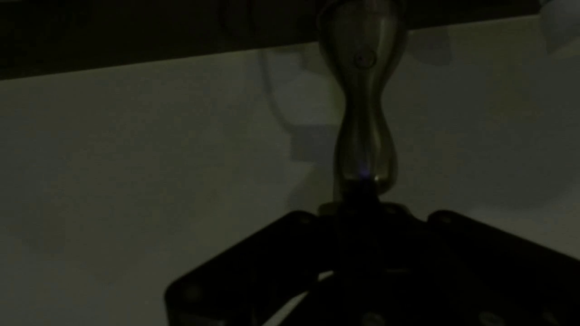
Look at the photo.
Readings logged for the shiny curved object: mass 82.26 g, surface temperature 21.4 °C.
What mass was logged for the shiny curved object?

The logged mass is 82.26 g.

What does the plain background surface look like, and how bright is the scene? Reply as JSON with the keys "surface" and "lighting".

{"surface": "plain and pale, greyish", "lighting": "dim"}

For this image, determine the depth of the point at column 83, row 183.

It's about 318 mm away.

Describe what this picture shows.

In a dim view, black gripper fingers are at the bottom, near a shiny metal-looking object with a narrow waist, in front of a plain pale surface with a dark band along the top.

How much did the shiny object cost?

Can't tell from the photo.

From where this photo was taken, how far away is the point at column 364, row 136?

It's about 155 mm away.

